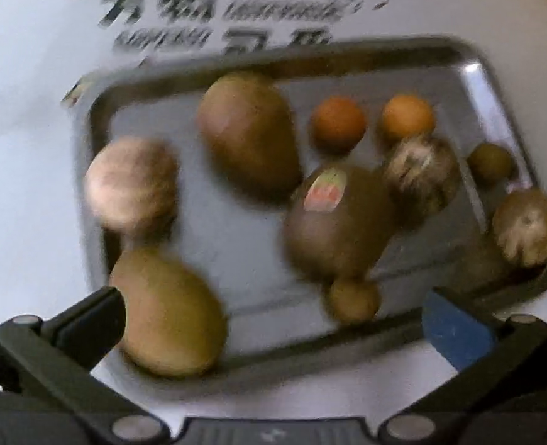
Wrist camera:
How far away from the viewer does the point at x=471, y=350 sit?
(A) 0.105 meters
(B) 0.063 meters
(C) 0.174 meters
A
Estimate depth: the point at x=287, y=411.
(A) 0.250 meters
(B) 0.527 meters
A
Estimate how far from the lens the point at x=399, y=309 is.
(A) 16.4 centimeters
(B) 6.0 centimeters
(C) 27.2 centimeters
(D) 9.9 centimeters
C
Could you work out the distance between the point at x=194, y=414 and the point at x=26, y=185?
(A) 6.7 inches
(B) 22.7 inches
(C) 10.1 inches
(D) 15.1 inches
A
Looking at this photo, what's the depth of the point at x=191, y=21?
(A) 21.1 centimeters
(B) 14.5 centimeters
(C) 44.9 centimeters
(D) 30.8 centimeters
D
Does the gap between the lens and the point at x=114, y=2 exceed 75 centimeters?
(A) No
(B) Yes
A
